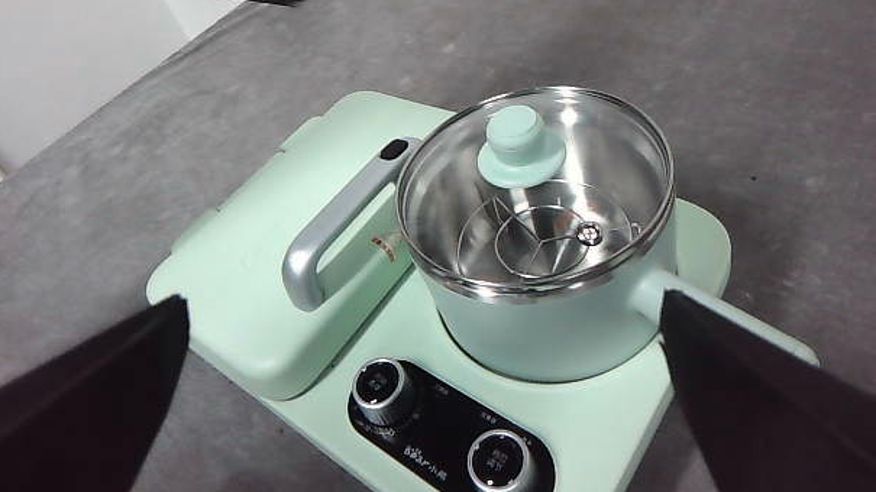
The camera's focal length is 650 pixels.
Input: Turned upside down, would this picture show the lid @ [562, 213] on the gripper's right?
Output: no
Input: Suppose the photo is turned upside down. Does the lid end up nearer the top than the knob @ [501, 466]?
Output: no
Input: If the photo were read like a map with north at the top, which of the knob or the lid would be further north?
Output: the lid
